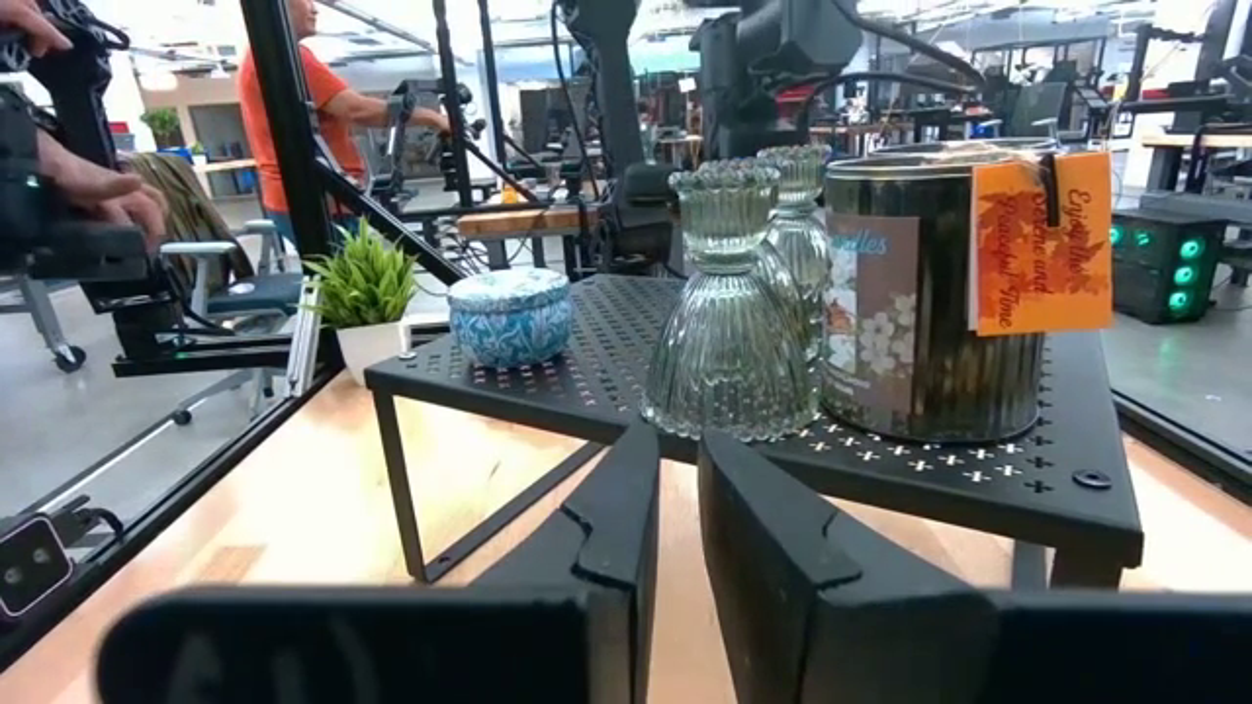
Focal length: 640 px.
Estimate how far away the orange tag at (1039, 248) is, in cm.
18.2
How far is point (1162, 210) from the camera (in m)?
3.239
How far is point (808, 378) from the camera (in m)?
0.245
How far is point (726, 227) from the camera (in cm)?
23.2
